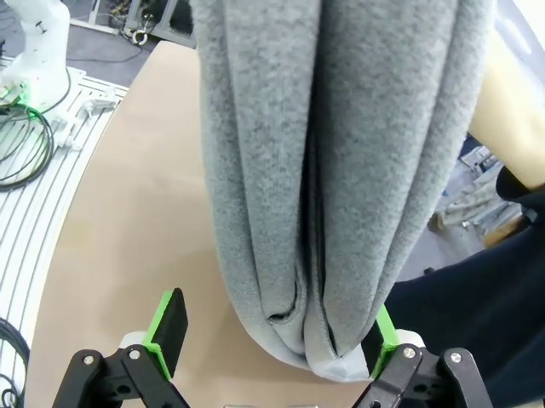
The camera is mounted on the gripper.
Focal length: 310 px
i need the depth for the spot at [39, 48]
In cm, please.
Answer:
Roughly 45.4 cm from the viewpoint.
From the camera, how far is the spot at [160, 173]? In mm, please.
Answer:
About 494 mm from the camera.
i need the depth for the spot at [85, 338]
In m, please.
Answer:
0.316 m.
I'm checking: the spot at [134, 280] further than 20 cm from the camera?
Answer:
Yes.
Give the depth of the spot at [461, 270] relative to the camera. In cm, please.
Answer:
Looks like 47.7 cm.
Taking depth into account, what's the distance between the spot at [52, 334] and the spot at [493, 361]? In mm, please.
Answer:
Approximately 640 mm.
